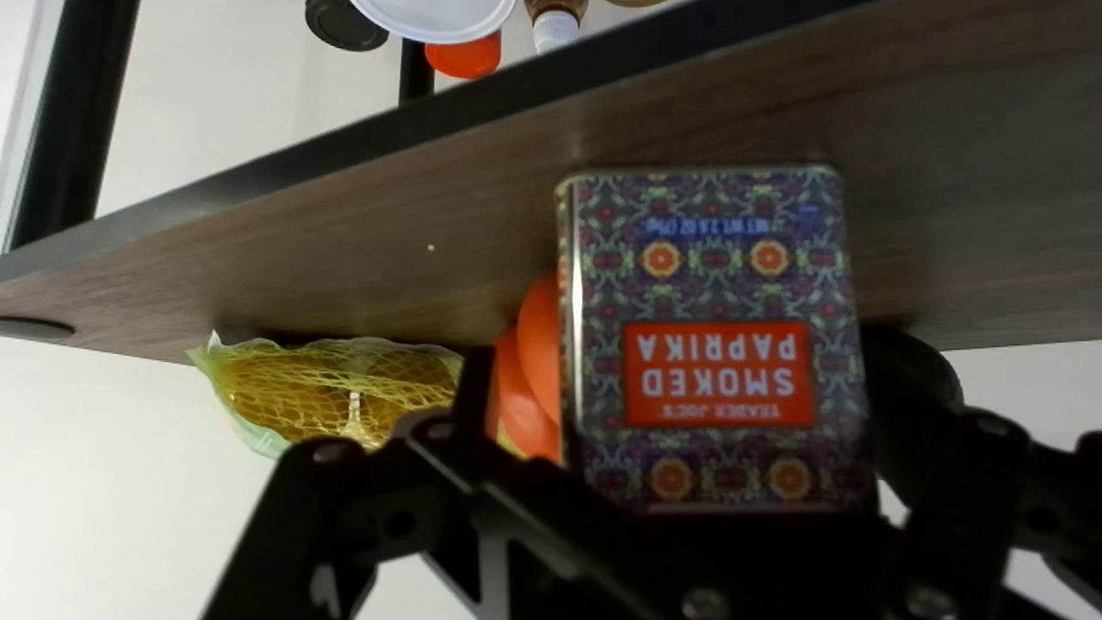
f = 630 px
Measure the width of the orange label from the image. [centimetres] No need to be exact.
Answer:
Something like 2 cm.
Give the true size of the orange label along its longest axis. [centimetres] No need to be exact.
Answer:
My estimate is 4 cm.
